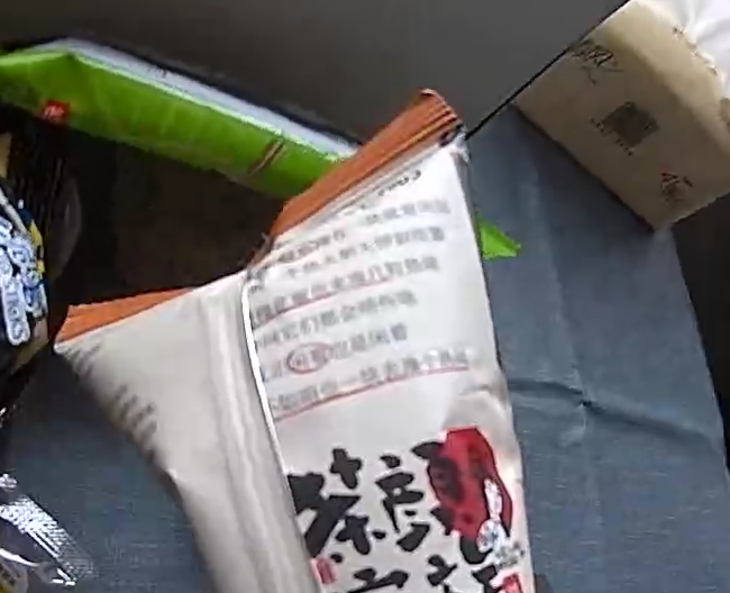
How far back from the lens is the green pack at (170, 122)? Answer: 15.1 cm
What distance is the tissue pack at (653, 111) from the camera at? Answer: 32.4 cm
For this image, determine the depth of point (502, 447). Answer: 8.2 cm
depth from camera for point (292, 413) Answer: 8.0 cm
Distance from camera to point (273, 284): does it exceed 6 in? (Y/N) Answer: N
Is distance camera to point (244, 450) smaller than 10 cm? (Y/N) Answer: Y
